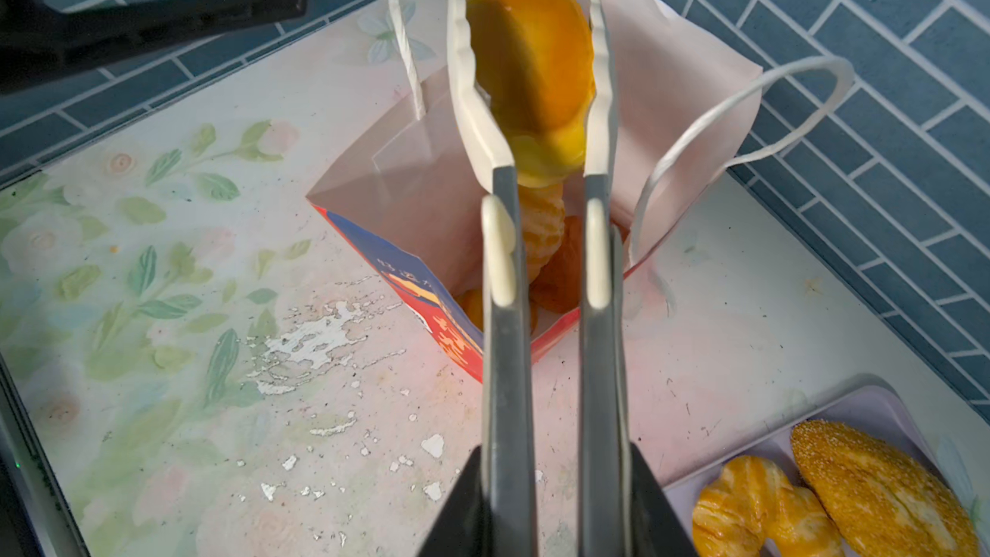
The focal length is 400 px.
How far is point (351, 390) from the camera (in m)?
0.39
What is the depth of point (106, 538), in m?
0.33
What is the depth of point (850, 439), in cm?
38.8
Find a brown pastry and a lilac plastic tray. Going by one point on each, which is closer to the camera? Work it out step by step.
Brown pastry: at (902, 521), depth ≈ 34.2 cm
Lilac plastic tray: at (870, 407), depth ≈ 43.5 cm
Depths: 34.2 < 43.5
Closer to the camera: brown pastry
